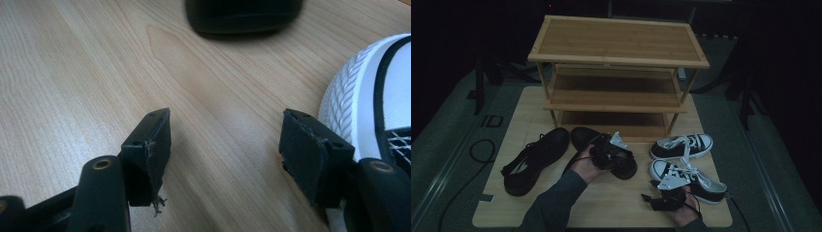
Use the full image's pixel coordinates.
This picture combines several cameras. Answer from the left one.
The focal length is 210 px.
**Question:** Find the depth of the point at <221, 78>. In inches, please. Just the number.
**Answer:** 5

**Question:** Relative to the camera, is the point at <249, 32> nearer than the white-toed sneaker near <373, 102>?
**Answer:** No.

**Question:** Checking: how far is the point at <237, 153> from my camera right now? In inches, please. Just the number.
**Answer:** 4

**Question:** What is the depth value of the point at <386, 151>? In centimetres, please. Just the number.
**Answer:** 7

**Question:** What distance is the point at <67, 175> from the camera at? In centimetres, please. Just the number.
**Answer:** 10

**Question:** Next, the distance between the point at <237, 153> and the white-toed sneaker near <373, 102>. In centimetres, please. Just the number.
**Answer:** 6

